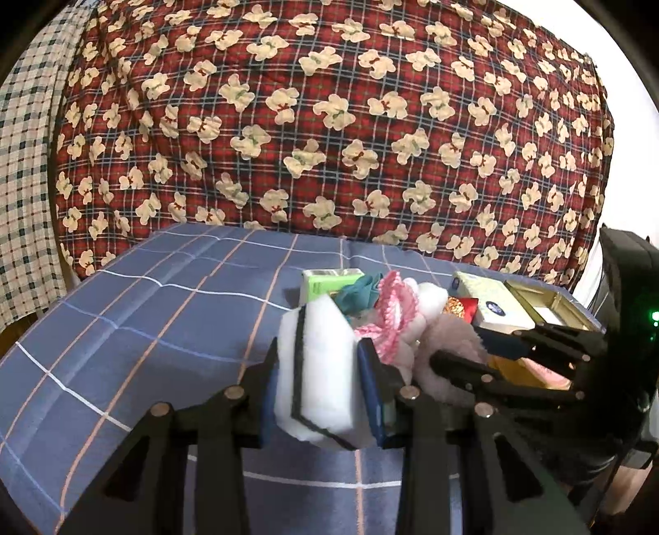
Taking depth into account, the spot at 350,479 and the spot at 451,265 are 500 mm apart.
The spot at 485,211 is farther from the camera than the spot at 350,479 by 366 mm.
The estimated depth of the spot at 323,127 from the camera is 392 mm.
The nearer to the camera, of the spot at 435,319 and the spot at 261,438, is the spot at 261,438.
Comparing the spot at 145,430 and the spot at 451,265, the more distant object is the spot at 451,265.
